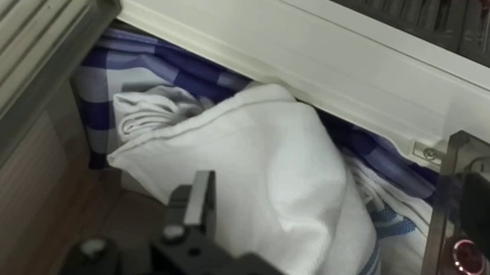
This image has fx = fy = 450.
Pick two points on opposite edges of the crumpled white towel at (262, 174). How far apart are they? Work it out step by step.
Real size ≈ 17.0 cm
Edges: (146, 93), (374, 253)
Size in pixels = √((374 - 146)² + (253 - 93)²) = 279 px
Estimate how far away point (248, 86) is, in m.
0.25
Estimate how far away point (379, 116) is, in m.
0.24
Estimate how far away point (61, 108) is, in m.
0.33
